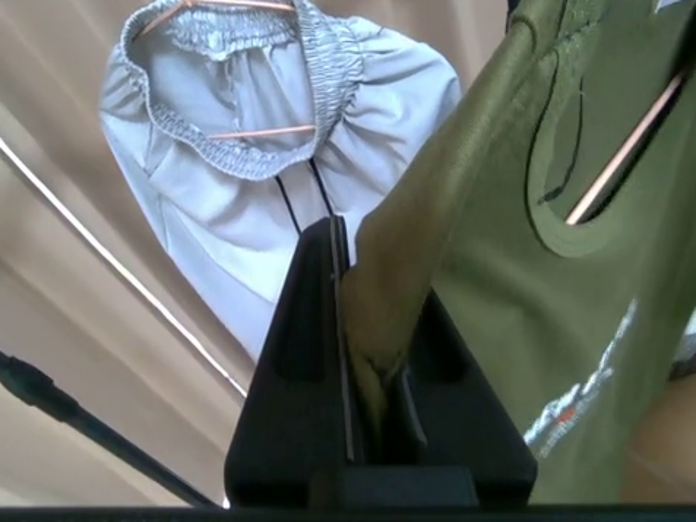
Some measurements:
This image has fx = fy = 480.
Now determine: the spot at 239,87 or the spot at 437,27, which is farther from the camera?
=> The spot at 437,27
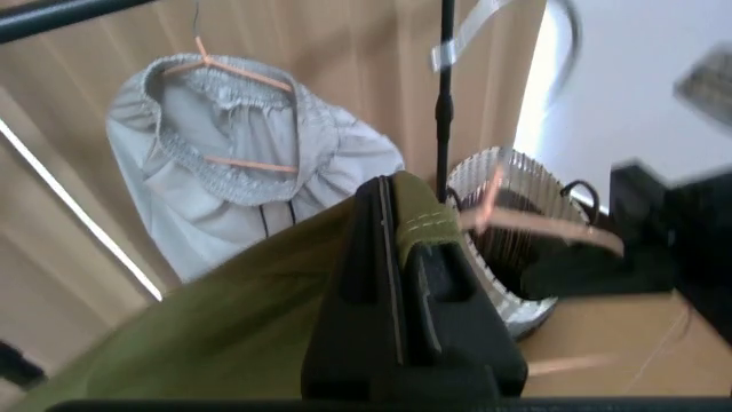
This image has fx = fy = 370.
Now determine: the spot at 281,20 or the spot at 86,329, which is farther from the camera?
=> The spot at 86,329
